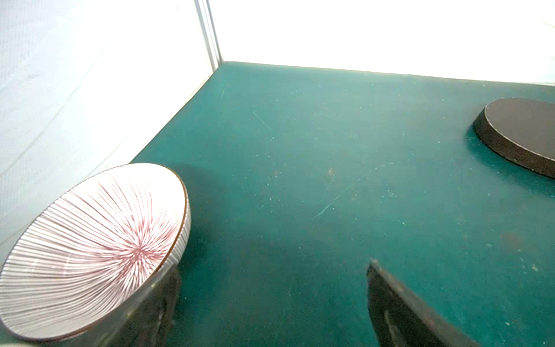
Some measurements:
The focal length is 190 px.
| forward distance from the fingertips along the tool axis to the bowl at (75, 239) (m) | 0.06 |
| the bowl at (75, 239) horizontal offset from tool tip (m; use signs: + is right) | -0.16 |
